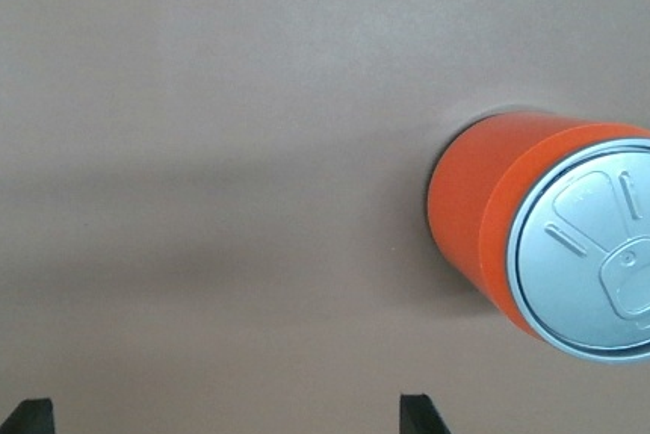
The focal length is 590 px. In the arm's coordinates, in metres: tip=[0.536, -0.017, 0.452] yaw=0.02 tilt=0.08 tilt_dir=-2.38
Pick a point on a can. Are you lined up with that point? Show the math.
Can: at (579, 242)
Spot straight below the gripper: (276, 175)
Error right in the picture ≈ 0.221 m
Error up in the picture ≈ -0.020 m
Picture right, in the arm's axes = (cos(yaw), sin(yaw)) = (cos(0.02), sin(0.02)) = (1.000, 0.020)
Picture up, in the arm's axes = (-sin(yaw), cos(yaw)) = (-0.020, 1.000)
Move = error right · picture right + error up · picture up = 0.221 · (1.000, 0.020) + (-0.020) · (-0.020, 1.000) = (0.221, -0.016) m
New position = tip + move = (0.536, -0.017) + (0.221, -0.016) = (0.757, -0.033) m
Distance to move = √(0.221² + (-0.016)²) = 0.222 m
Lined up (within 0.02 m)? 0.222 ≥ 0.02, so no
